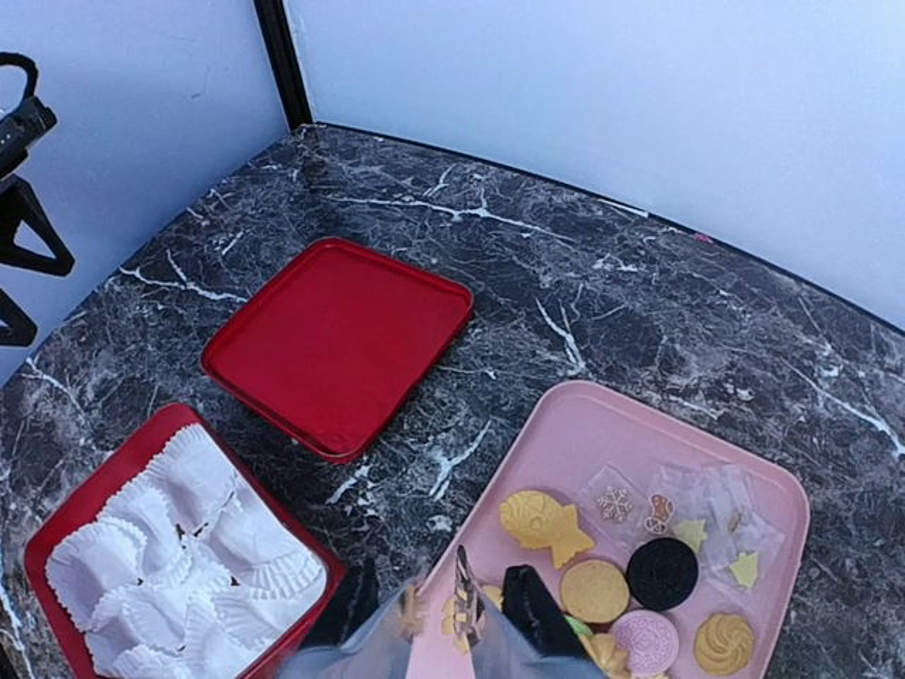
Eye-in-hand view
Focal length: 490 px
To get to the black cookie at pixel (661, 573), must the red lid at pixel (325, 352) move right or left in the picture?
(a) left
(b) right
(b) right
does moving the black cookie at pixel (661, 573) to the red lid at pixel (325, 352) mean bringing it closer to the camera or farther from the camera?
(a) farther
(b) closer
(a) farther
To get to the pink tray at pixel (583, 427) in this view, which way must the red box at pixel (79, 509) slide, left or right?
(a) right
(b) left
(a) right
